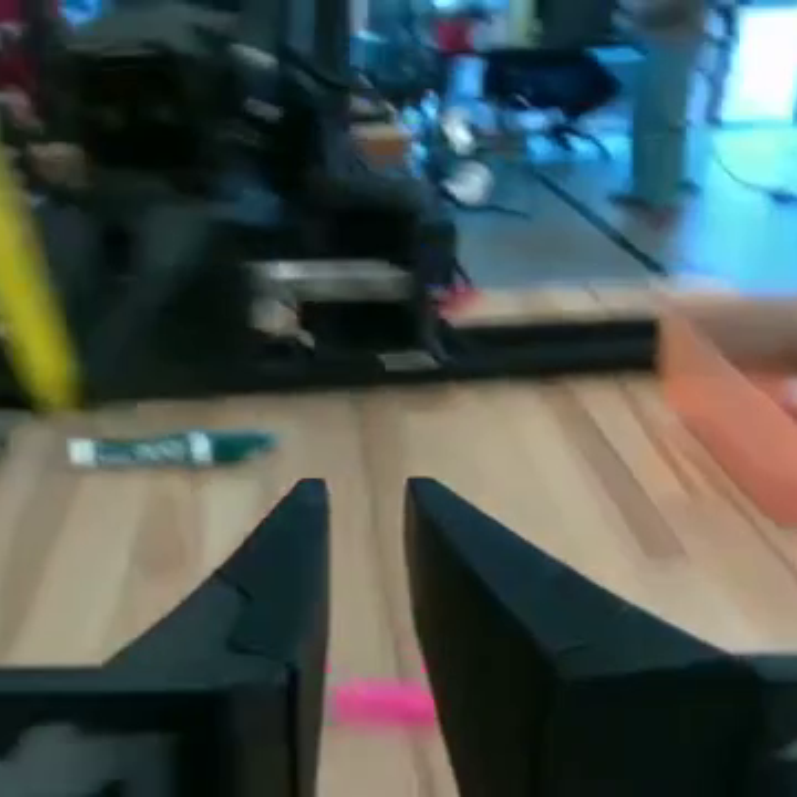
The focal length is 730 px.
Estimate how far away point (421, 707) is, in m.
0.30
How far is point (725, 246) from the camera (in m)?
3.12
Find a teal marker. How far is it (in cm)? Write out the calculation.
Location: (189, 450)
Edge pixels: (69, 451), (273, 446)
Apparent span = sqrt((273 - 69)^2 + (451 - 446)^2) = 204 px
Physical span: about 13.4 cm
Depth = focal length * physical span / apparent span = 730 * 13.4 / 204 = 48.0 cm
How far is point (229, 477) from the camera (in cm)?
46.4
